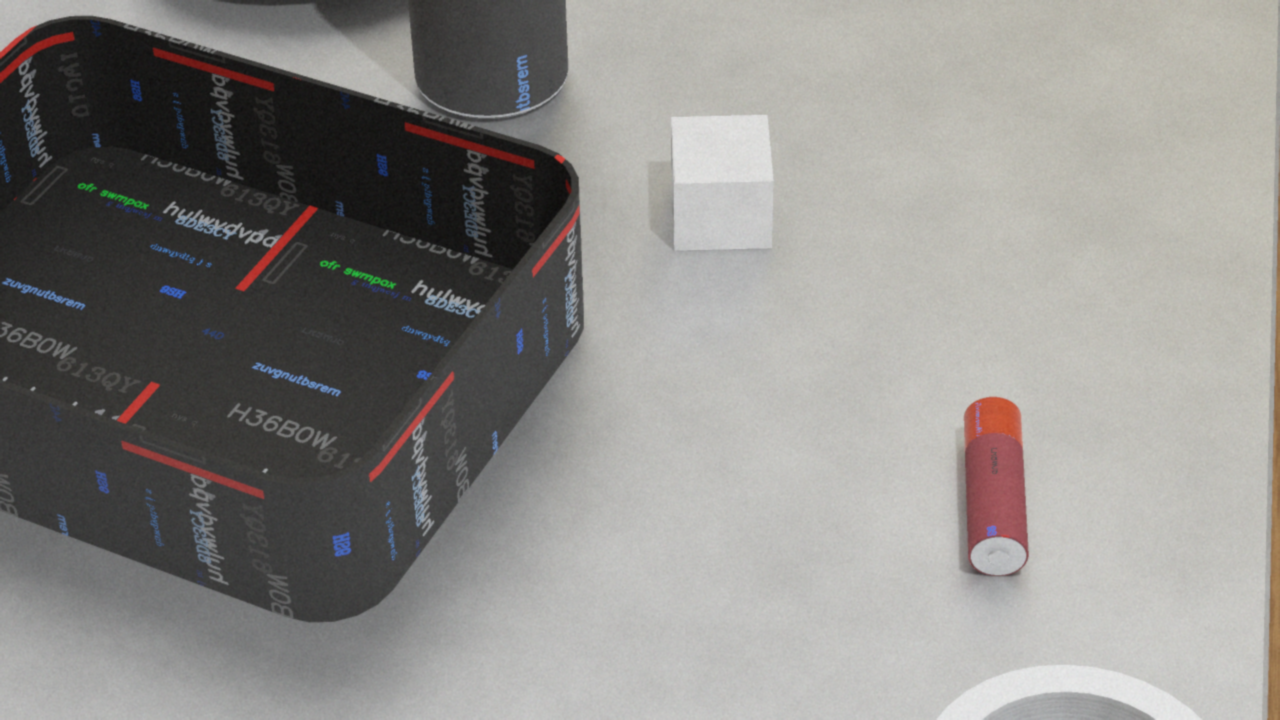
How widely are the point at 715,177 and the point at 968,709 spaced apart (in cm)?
29.0

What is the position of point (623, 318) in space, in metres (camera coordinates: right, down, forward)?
(-0.006, -0.016, 1.050)

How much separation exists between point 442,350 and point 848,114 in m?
0.220

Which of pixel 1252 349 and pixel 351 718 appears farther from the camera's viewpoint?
pixel 1252 349

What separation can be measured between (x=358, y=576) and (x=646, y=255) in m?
0.214

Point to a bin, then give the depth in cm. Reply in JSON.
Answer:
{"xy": [262, 312], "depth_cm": 105.1}

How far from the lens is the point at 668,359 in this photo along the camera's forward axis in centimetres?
103.3

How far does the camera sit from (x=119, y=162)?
1122 millimetres

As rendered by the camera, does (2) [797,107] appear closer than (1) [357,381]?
No

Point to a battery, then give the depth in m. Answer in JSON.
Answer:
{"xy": [995, 487], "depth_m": 0.951}

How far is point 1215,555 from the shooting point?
0.954 m

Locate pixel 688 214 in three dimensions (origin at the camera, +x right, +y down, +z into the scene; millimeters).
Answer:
(19, -57, 1067)

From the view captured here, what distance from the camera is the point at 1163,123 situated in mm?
1135

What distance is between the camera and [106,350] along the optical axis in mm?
1037

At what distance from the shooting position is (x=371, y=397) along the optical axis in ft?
3.331

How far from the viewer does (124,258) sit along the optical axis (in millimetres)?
1076

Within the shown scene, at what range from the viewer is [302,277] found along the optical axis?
41.98 inches

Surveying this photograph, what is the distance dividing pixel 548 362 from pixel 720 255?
9.8 cm

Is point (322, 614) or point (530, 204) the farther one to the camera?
point (530, 204)
